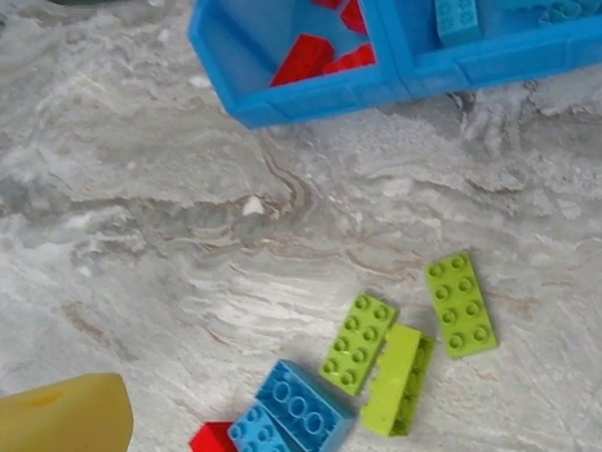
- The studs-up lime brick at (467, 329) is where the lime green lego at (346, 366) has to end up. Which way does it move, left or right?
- right
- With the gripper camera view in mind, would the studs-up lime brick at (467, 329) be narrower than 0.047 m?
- yes
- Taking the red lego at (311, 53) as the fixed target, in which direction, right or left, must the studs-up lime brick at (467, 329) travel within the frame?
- left
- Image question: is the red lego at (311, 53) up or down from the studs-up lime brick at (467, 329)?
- up
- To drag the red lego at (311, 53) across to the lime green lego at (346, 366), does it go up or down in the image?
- down
